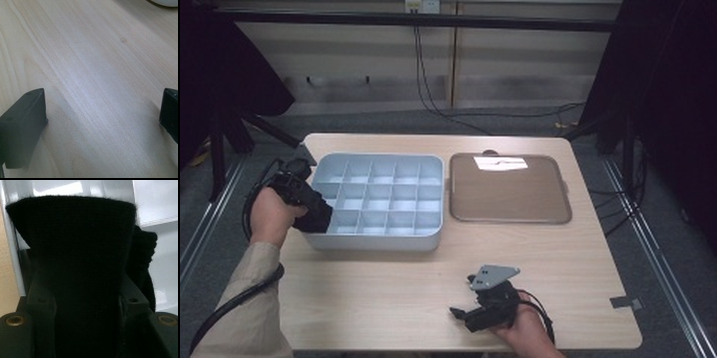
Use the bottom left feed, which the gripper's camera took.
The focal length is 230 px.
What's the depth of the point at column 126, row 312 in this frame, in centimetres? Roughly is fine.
8 cm
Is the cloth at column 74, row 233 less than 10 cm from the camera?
yep
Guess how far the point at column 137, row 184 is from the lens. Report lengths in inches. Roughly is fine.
7 in
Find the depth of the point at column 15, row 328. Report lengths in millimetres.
65 mm
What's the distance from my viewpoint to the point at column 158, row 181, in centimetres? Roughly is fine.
17 cm
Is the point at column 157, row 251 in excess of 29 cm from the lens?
nope
